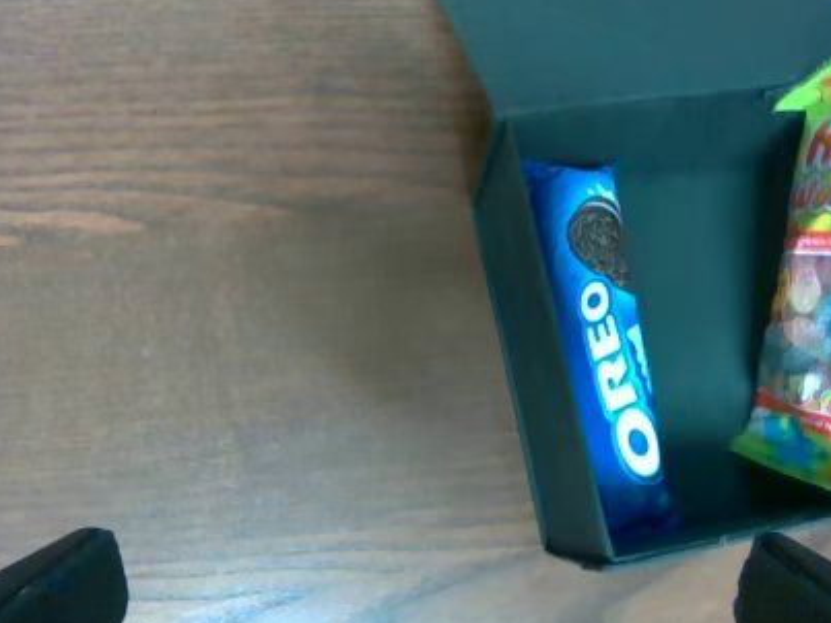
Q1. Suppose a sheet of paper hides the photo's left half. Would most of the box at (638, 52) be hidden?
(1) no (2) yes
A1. (1) no

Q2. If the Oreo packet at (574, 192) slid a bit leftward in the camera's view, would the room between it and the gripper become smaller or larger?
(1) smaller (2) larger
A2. (1) smaller

